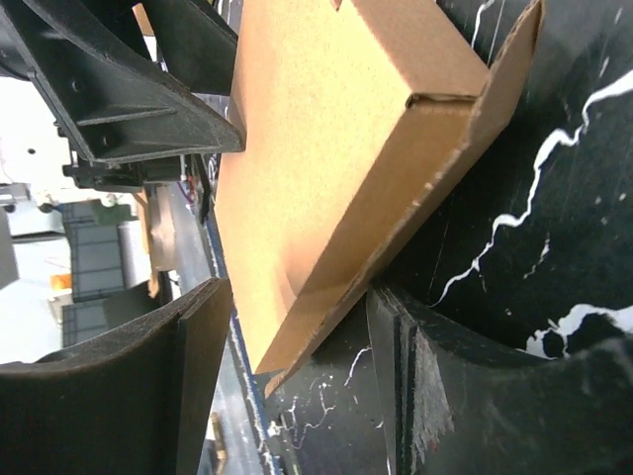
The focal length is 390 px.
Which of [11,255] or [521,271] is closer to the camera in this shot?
[521,271]

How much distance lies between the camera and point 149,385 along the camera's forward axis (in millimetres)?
77

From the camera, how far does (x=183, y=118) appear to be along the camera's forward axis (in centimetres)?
18.9

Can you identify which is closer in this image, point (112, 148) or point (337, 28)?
point (337, 28)

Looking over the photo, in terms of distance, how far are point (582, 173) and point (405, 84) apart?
0.044 m

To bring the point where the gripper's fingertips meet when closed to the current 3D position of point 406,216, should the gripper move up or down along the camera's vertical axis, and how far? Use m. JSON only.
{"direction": "up", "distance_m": 0.024}

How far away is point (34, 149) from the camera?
1.431ft

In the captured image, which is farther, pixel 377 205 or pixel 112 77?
pixel 112 77

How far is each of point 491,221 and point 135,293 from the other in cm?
155.7

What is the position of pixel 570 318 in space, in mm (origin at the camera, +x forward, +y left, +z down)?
(92, -60, 18)

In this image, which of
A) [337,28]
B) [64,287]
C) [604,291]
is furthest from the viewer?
[64,287]

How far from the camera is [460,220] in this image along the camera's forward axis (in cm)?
11.9

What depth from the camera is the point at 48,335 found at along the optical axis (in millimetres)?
2428

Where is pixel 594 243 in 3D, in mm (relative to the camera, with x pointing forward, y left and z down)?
(85, -61, 1)

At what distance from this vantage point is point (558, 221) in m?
0.092

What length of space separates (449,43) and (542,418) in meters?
0.091

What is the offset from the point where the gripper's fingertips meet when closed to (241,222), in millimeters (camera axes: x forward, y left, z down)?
(70, 34, -27)

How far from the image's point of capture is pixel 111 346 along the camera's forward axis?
79 millimetres

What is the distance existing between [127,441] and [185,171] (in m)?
0.502

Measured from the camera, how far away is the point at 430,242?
5.21 inches

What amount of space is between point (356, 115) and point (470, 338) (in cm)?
6.3

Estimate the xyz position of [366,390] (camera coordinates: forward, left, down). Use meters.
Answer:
(0.184, -0.023, 0.071)

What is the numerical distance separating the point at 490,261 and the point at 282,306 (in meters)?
0.090

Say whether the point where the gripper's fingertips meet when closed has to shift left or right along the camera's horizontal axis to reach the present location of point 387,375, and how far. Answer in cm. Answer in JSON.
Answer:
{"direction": "right", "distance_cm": 2.9}

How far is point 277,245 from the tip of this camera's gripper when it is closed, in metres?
0.027

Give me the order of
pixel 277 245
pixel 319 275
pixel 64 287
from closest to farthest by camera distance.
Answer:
pixel 319 275, pixel 277 245, pixel 64 287

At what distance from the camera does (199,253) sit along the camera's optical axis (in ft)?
1.980
